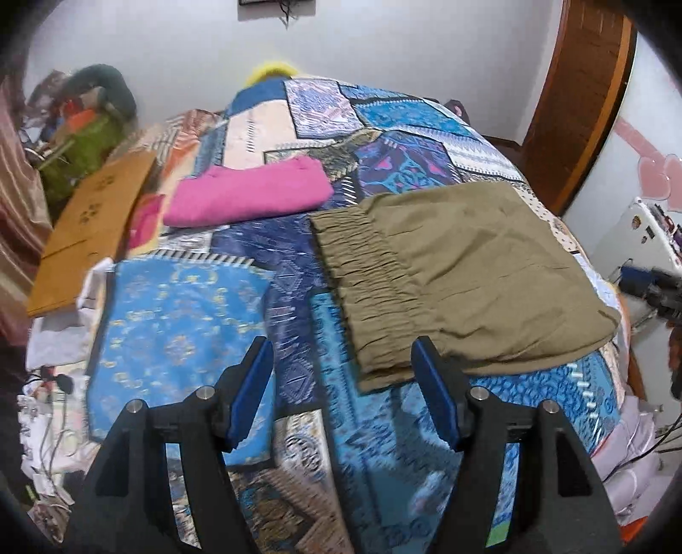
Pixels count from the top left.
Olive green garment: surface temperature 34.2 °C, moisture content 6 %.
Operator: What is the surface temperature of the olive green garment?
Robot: 34.2 °C
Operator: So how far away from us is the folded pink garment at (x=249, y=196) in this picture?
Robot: 0.347 m.
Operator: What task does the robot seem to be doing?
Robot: It seems to be folding clothes on a bed.
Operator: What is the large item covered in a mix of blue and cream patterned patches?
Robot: It is a bed with a patchwork cover.
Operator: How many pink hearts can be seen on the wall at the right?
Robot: There are two pink hearts on the wall.
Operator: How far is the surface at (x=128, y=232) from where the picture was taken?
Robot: 0.424 m.
